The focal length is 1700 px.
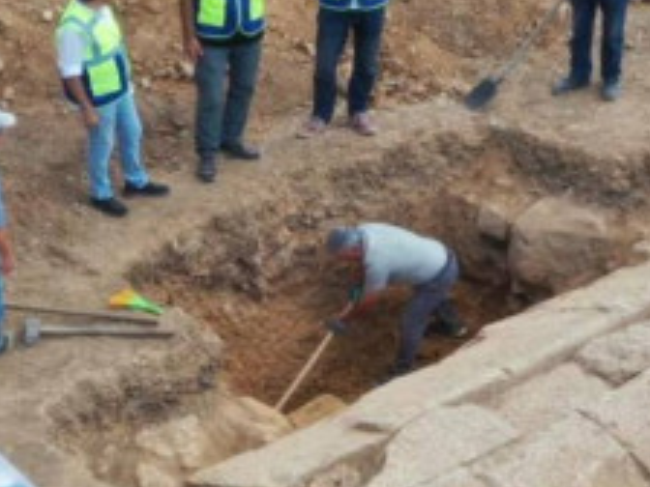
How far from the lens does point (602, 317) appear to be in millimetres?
8371

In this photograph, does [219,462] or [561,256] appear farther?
[561,256]

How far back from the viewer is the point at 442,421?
748 centimetres

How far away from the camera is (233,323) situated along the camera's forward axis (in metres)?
9.16

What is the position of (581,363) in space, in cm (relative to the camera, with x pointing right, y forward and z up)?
(120, 794, -56)

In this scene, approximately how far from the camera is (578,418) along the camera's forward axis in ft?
24.8

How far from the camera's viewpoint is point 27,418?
24.7ft

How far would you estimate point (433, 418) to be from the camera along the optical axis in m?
7.50

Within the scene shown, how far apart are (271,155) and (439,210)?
3.45ft

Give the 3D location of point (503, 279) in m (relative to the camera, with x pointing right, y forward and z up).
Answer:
(1.05, 9.99, -0.21)

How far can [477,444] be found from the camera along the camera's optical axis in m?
7.35

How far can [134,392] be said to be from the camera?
793 centimetres

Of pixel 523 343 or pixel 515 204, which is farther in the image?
pixel 515 204

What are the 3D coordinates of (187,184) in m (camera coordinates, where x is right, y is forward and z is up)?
(-0.77, 9.51, 0.33)

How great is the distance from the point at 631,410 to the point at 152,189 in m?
3.04

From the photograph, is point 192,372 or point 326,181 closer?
point 192,372

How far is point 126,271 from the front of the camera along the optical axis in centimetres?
874

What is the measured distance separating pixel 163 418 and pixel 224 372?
2.49ft

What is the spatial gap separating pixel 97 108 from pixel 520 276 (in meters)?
2.65

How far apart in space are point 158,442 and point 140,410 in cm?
18

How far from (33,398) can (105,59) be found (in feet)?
6.16
